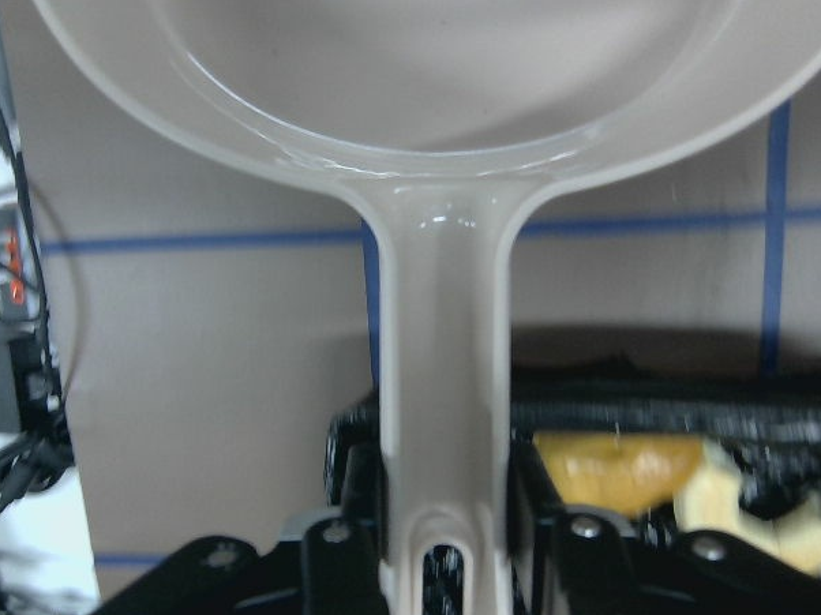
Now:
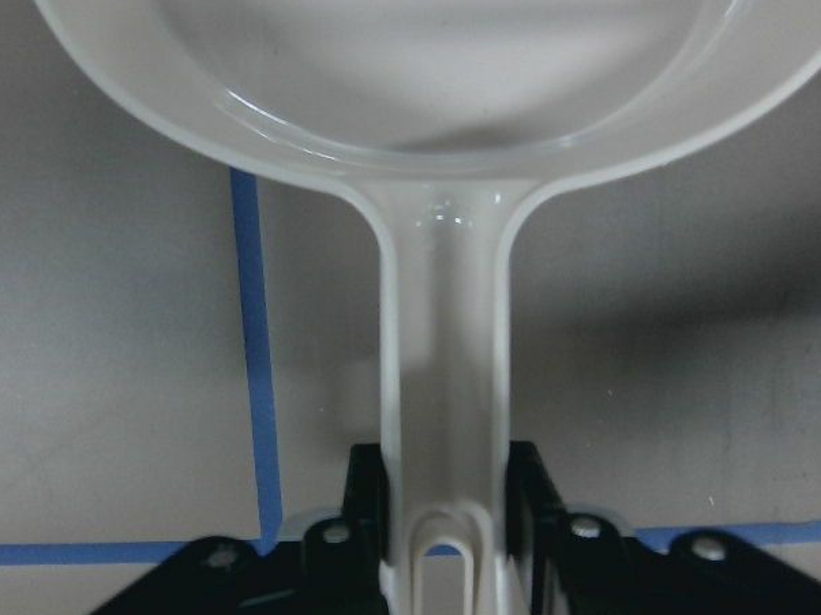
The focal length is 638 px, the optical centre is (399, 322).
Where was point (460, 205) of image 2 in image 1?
moved
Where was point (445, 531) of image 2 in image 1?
moved
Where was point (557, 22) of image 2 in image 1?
out of view
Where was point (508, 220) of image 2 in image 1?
moved
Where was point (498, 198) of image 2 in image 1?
moved
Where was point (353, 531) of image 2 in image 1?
on the gripper
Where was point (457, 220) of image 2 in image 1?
moved
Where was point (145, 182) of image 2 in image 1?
out of view
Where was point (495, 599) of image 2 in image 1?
moved
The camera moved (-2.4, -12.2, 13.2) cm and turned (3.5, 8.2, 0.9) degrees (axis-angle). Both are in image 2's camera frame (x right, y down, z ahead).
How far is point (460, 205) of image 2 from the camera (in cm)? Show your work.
Same point in image 1: it moved, so can't triangulate
Depth by eye: about 15.4 cm
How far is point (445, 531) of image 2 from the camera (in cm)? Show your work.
Same point in image 1: it moved, so can't triangulate
Depth by eye: about 15.0 cm
